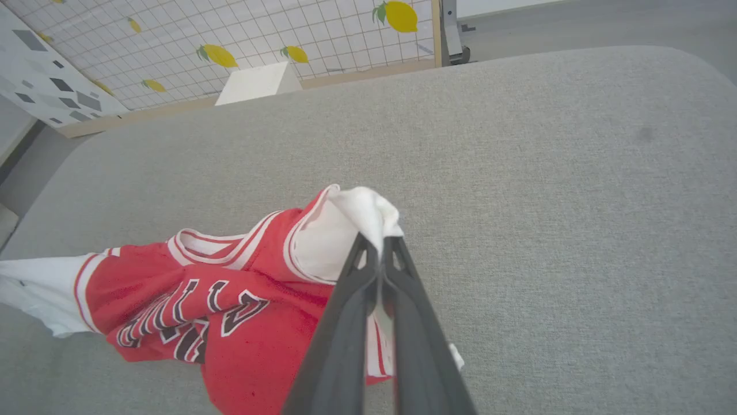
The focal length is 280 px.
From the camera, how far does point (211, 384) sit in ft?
0.63

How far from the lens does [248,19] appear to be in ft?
2.62

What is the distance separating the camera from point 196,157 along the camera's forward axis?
0.40 meters

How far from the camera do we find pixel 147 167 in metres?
0.42

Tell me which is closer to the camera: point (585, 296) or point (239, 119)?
point (585, 296)

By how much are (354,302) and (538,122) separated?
0.31m

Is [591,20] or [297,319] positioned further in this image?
[591,20]

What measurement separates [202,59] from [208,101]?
7.57 inches

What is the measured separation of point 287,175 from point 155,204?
0.19 metres

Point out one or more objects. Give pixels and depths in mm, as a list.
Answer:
- gridded wall panel (259,40): 849 mm

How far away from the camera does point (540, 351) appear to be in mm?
203

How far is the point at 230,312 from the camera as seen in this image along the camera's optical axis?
0.21m

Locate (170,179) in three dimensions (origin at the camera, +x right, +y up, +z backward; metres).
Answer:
(-0.276, 0.036, -0.389)

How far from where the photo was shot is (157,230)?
13.59 inches

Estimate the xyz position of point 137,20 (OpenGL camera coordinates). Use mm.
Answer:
(-696, 554, -815)

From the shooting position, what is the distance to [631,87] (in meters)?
0.30

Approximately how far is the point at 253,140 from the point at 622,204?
41.6 cm

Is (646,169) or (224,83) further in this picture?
(224,83)
